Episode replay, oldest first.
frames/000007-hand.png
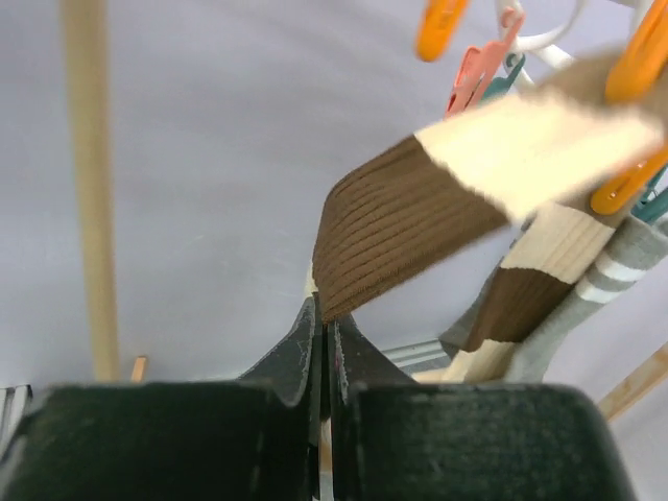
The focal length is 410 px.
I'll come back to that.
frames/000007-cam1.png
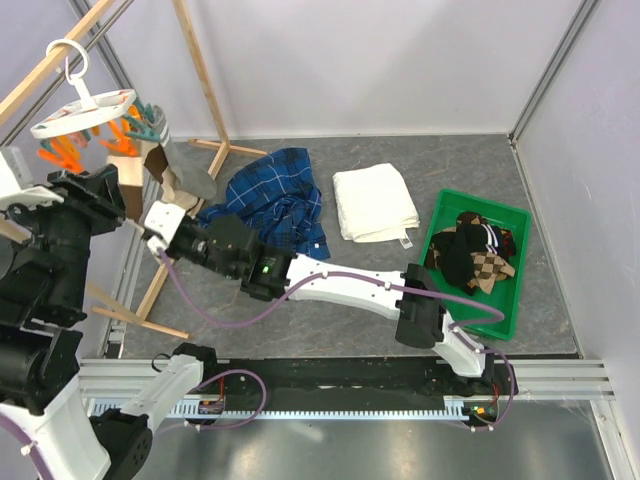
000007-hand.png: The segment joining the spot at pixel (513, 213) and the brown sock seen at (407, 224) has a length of 3.0 cm.
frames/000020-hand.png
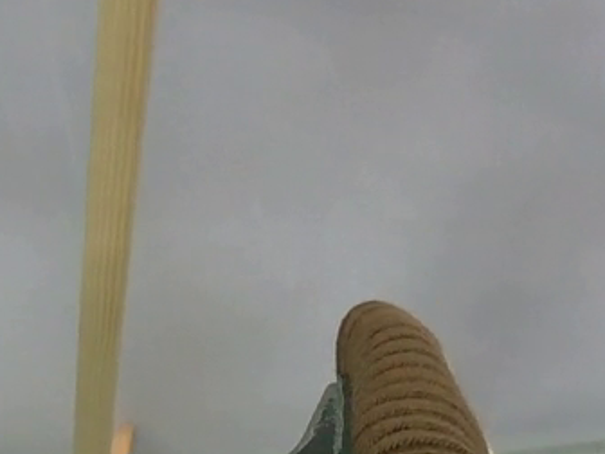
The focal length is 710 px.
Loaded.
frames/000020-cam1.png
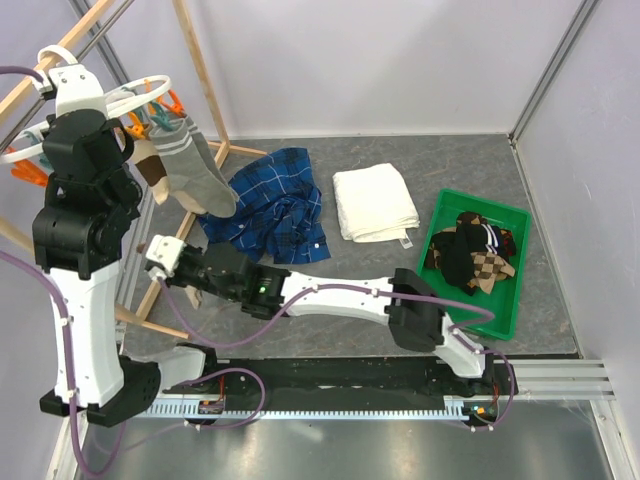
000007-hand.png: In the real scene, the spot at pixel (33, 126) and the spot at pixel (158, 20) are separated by 12.7 cm, point to point.
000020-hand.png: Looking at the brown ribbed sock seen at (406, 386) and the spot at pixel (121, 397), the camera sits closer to the brown ribbed sock seen at (406, 386).
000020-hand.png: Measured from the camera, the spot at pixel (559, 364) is 58.7 cm away.
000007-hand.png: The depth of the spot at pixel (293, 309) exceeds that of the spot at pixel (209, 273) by 10.1 cm.
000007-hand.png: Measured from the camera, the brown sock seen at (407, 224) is 12.1 cm away.
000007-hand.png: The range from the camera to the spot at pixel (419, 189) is 12.9 cm.
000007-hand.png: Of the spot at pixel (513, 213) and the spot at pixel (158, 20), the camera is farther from the spot at pixel (158, 20).
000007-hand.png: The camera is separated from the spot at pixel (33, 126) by 31.3 cm.
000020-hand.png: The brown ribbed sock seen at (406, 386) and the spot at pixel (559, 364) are 51.6 cm apart.
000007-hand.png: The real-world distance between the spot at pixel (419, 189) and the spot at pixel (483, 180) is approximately 2.0 cm.
